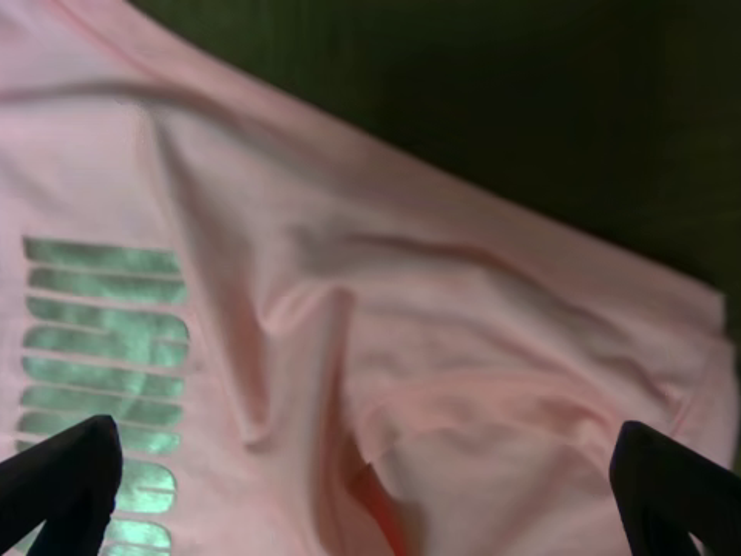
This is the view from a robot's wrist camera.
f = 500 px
finger-to-pink T-shirt at (371, 354) gap: 79 millimetres
